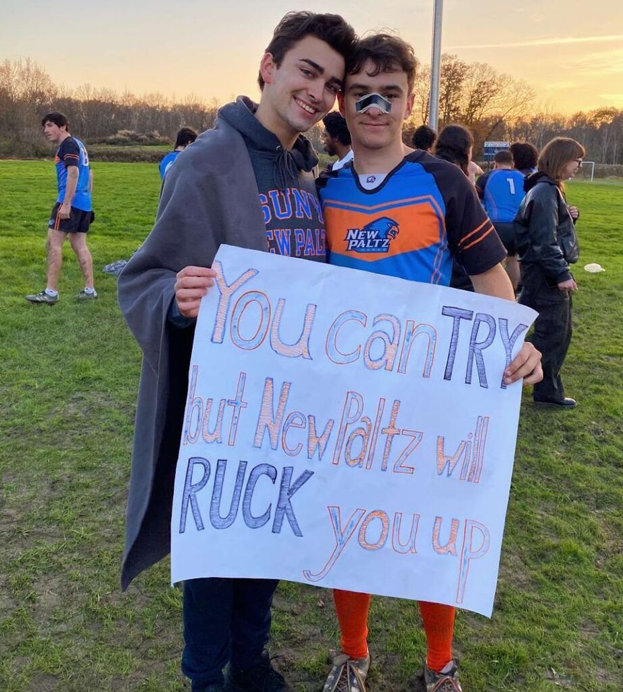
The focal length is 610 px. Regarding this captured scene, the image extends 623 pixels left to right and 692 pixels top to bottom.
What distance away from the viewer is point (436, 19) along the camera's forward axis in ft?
27.9

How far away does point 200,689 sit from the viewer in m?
2.03

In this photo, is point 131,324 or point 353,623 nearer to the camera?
point 131,324

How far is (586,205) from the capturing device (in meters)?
23.9

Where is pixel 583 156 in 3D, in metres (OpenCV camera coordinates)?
(2.20, -1.53, 4.93)

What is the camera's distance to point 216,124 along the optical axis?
6.06 feet

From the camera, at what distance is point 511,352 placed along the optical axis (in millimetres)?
1773

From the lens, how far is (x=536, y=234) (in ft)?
15.4

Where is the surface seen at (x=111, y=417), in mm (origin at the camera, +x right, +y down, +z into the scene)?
(-1458, 519, 4438)

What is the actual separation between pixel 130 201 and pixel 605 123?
77.0 meters

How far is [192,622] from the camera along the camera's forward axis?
6.38ft

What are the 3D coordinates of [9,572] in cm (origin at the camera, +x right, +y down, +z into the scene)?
(-138, 103, 278)

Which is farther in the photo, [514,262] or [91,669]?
[514,262]

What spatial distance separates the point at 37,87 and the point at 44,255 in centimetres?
6178

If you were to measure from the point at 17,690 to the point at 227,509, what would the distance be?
3.99 ft

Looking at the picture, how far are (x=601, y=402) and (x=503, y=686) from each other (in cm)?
335

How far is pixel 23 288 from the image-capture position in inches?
314

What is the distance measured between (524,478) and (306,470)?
8.28ft

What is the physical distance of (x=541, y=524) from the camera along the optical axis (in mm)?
3328

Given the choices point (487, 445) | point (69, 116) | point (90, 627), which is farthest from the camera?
point (69, 116)

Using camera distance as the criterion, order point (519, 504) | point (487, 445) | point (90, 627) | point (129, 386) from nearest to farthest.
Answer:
point (487, 445)
point (90, 627)
point (519, 504)
point (129, 386)

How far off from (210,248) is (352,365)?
52 cm

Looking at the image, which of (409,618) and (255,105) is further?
(409,618)
